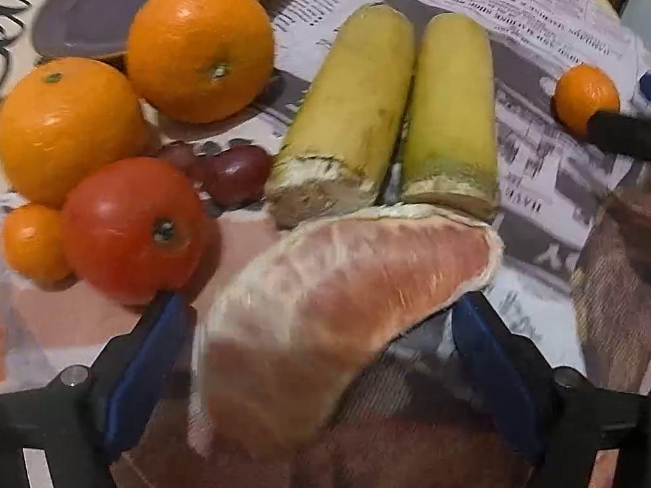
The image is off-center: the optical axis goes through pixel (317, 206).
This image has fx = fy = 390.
Q: Determine the vector, in centimetres, from the camera's origin to the peeled pomelo segment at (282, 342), with components along x right, y down, z forward.
A: (-1.0, 3.9, 9.5)
Q: How is the tiny mandarin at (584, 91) positioned relative to the camera? Give its x, y, z in centimetres, where the axes are x right, y down, z forward.
A: (12.7, -4.8, 15.5)
